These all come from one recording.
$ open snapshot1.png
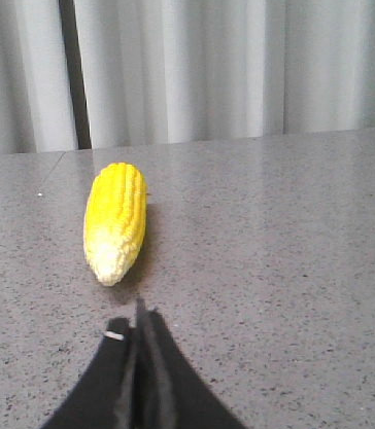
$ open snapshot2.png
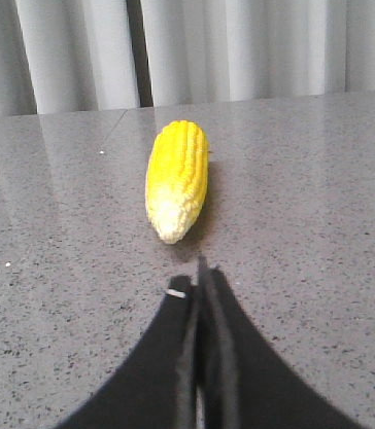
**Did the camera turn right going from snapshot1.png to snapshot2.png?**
No

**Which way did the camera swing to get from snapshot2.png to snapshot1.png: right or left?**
Right

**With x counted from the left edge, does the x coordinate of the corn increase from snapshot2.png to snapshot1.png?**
No

